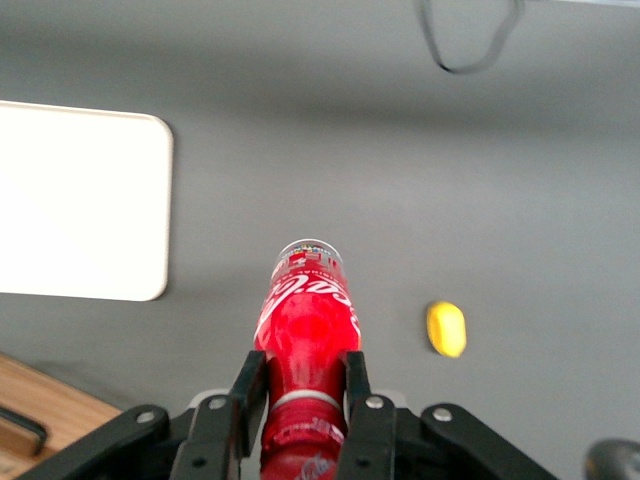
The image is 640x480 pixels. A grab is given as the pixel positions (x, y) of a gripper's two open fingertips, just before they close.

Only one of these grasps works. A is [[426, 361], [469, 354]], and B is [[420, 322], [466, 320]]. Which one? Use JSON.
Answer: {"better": "B", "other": "slips"}

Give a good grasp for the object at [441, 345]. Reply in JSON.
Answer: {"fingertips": [[422, 329], [466, 321]]}

